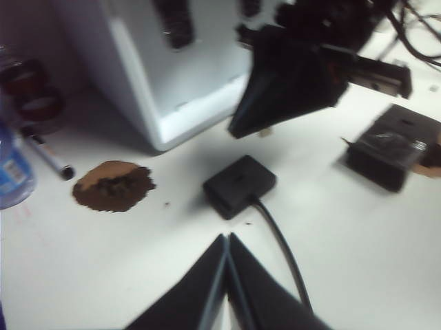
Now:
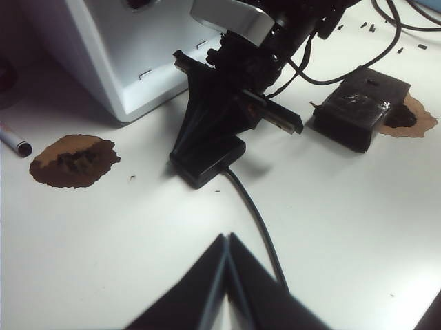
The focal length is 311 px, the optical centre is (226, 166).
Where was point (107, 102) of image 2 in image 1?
[147, 132]
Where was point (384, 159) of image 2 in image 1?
[418, 199]
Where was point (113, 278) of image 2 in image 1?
[144, 304]
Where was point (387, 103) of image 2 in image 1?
[420, 142]
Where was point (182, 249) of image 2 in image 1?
hidden
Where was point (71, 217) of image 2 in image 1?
[107, 240]
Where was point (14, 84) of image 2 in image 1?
[62, 112]
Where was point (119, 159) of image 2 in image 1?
[155, 186]
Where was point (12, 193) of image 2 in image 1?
[54, 214]
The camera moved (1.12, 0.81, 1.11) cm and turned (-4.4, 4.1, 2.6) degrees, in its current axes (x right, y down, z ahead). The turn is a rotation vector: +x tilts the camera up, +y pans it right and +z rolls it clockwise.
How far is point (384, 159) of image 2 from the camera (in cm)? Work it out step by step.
In image 1: (418, 199)
Lens distortion: small
With the camera's turn undone = (418, 199) rotated by (4.4, -4.1, -2.6) degrees = (389, 166)
Parallax in y = 166 - 159 = 7 px, too small to triangulate
Estimated depth: about 35.0 cm
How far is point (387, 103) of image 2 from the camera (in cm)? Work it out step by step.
In image 1: (420, 142)
Lens distortion: small
With the camera's turn undone = (420, 142) rotated by (4.4, -4.1, -2.6) degrees = (390, 111)
Parallax in y = 111 - 103 = 8 px, too small to triangulate
Estimated depth: about 36.0 cm
